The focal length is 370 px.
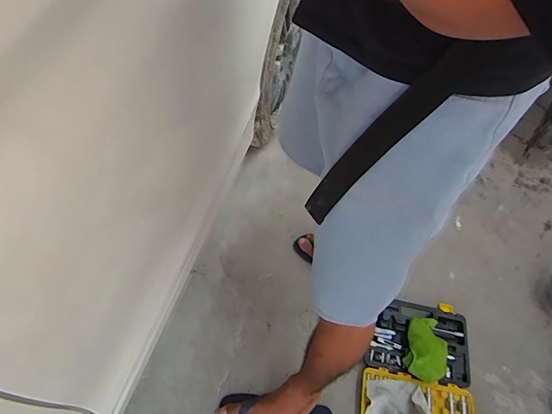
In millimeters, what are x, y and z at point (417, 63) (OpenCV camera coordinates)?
(129, -132, 342)

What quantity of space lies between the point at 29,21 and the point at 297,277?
95.2cm

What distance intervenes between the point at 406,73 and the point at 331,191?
150 mm

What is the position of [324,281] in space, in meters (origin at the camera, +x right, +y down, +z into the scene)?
(0.073, 0.112, 0.563)

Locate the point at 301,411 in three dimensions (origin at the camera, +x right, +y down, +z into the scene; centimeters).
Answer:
(6.0, 47.5, 86.9)

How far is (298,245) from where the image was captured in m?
1.161

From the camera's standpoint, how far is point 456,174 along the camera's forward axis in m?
0.366

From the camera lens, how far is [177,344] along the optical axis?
3.241ft

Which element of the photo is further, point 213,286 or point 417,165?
point 213,286

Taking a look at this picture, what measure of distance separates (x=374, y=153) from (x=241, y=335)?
76.8 centimetres

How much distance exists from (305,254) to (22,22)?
942mm

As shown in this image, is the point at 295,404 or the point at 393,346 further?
the point at 393,346

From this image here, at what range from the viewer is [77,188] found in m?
0.493

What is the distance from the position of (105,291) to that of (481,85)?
1.724 feet

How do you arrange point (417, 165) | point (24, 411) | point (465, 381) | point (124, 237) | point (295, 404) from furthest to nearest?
point (465, 381)
point (295, 404)
point (124, 237)
point (24, 411)
point (417, 165)

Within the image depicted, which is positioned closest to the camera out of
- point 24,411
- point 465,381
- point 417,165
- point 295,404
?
point 417,165

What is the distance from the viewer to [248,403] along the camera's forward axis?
86.9cm

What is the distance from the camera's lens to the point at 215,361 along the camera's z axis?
0.970m

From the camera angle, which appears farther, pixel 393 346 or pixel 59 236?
pixel 393 346

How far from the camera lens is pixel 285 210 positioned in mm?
1250

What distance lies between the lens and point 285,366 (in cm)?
96.5

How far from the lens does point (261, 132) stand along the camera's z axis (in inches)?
46.45

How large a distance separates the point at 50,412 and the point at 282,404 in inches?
19.10
